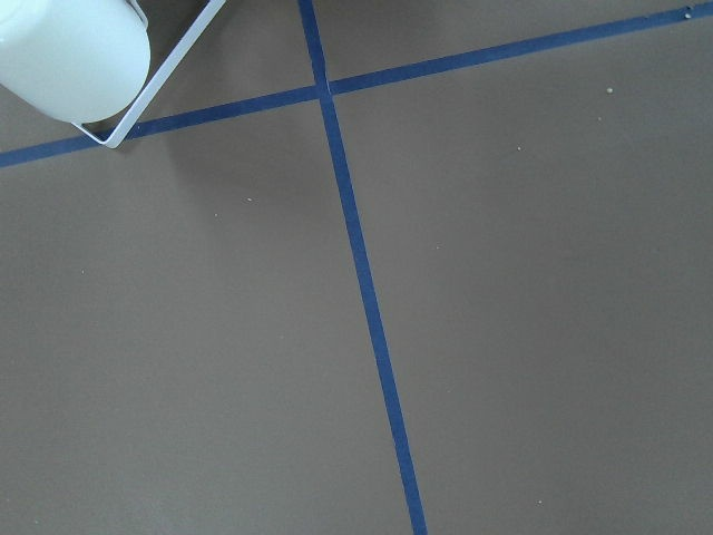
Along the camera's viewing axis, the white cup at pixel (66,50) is 224 mm out.
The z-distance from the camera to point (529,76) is 364 mm.
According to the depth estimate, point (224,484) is 366 mm from the camera.
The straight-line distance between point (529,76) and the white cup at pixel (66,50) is 287 mm.
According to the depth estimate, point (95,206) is 361 mm from the camera.
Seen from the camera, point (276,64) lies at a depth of 361 mm.
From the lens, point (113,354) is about 363 mm away.
